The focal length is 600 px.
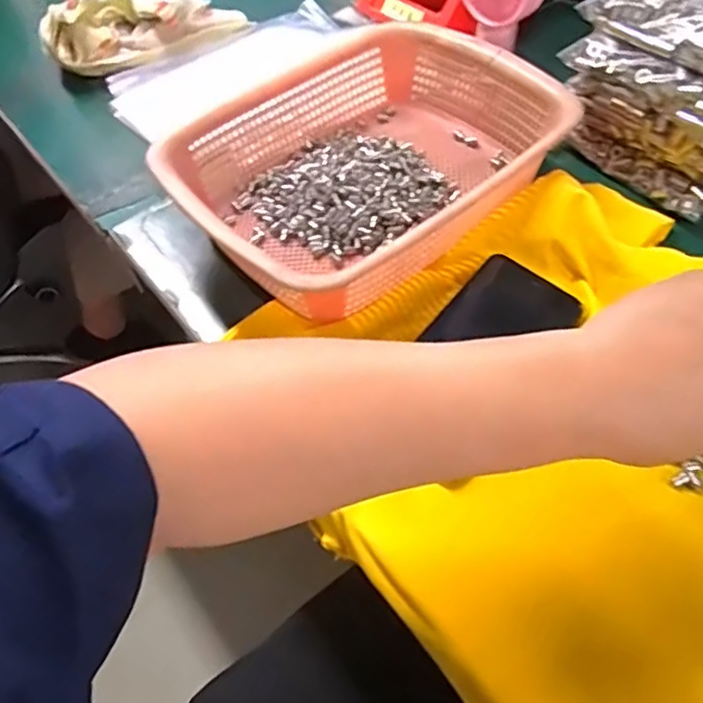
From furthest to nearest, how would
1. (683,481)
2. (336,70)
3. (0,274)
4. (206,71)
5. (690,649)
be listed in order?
(0,274) > (206,71) > (336,70) > (683,481) > (690,649)

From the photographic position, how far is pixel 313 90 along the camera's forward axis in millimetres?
523

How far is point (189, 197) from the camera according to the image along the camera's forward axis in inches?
16.38

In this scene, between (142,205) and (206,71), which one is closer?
(142,205)

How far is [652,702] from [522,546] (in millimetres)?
92

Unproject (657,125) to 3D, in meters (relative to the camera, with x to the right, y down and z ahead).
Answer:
(0.234, -0.173, 0.458)

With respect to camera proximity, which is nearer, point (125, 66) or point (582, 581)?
point (582, 581)

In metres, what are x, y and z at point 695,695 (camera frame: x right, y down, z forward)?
(0.168, 0.168, 0.293)

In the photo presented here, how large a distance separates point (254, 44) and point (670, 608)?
646mm

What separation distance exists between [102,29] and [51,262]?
2.991 feet

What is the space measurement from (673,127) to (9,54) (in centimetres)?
80.8

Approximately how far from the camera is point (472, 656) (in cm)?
31.3

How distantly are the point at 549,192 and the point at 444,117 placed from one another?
0.545 ft

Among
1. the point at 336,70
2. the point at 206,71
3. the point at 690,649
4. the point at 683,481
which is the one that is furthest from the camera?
the point at 206,71

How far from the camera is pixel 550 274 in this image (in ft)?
1.443

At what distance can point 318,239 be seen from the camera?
462 mm

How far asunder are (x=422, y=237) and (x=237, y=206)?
189mm

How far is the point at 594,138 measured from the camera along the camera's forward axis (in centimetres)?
51.7

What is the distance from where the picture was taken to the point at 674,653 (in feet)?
0.997

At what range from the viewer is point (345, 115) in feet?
1.827

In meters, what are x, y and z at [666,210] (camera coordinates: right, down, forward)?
(0.256, -0.115, 0.487)

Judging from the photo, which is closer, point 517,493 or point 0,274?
point 517,493

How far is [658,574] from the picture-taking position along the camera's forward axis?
12.88 inches
